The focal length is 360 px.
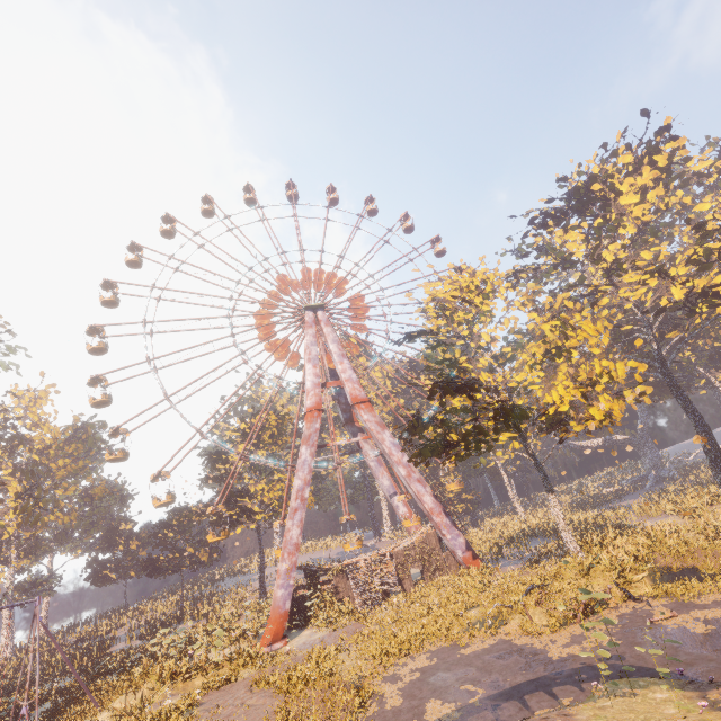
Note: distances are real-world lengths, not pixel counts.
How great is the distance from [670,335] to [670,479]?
28.5 meters

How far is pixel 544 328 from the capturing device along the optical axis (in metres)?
20.5

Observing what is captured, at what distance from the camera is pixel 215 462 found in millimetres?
45125

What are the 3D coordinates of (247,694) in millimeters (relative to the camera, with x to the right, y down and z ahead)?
(-4856, 14326, 15461)

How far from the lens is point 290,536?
25.9m

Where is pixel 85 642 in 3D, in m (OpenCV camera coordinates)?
(-28.84, 29.55, 37.75)

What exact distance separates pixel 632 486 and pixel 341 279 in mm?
55195

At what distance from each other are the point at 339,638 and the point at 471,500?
33.4 m

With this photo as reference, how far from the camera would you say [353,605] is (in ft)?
82.0

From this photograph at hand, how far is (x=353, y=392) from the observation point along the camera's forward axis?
33.0 metres

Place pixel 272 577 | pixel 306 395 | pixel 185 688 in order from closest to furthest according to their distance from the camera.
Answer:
pixel 185 688, pixel 306 395, pixel 272 577

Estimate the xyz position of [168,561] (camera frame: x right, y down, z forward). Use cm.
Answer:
(-2175, 2277, 4081)

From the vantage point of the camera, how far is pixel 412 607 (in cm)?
2342

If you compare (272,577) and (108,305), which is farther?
(272,577)

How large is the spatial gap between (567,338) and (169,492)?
30981 mm

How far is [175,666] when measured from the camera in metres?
19.3

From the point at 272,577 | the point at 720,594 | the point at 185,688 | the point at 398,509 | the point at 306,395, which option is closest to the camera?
the point at 720,594

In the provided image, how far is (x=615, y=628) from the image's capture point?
14.0 metres

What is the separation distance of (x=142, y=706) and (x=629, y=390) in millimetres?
28989

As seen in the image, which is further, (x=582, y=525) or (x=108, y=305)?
(x=108, y=305)

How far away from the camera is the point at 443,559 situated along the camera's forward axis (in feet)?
95.8

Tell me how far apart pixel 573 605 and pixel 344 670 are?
406 inches

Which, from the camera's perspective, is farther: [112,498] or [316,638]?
[112,498]
